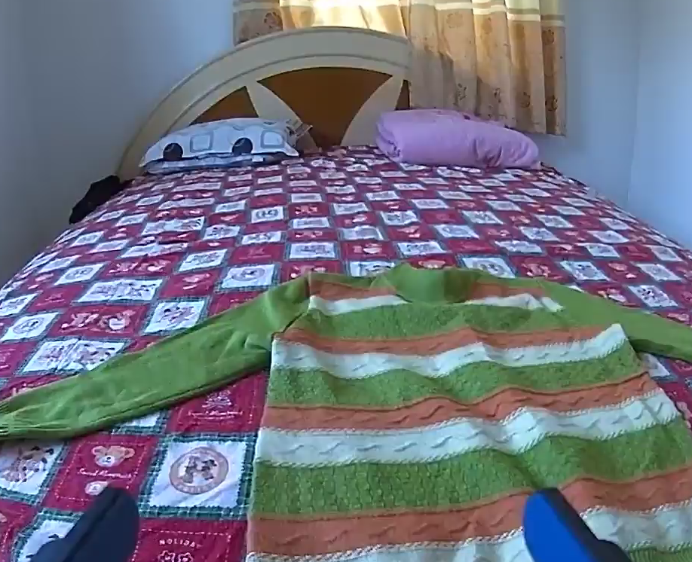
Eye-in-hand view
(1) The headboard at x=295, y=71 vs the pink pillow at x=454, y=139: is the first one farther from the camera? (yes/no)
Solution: yes
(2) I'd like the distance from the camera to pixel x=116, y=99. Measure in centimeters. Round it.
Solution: 181 cm
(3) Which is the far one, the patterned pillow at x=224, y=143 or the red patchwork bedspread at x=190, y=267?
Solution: the patterned pillow
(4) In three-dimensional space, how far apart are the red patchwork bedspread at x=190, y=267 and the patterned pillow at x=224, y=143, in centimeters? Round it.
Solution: 99 cm
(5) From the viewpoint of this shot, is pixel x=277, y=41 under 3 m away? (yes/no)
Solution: yes
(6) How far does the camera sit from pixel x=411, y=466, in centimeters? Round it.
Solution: 34 cm
